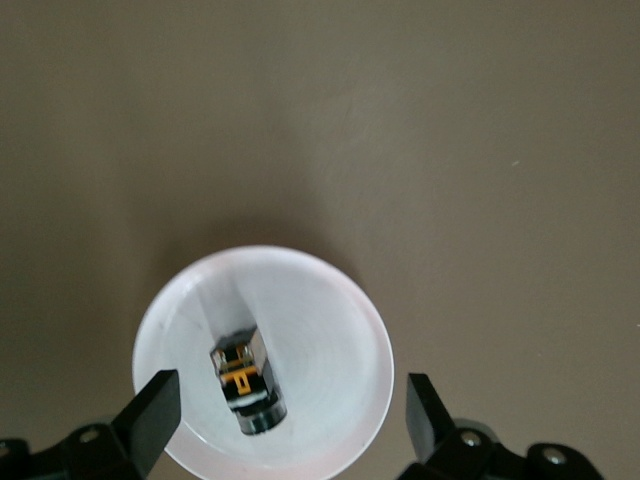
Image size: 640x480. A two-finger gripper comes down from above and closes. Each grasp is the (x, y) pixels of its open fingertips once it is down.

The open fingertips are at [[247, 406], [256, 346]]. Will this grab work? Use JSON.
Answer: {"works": false, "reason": "too_narrow"}

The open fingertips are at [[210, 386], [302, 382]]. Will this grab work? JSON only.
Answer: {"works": true}

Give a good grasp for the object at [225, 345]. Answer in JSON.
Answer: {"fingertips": [[218, 389], [284, 366]]}

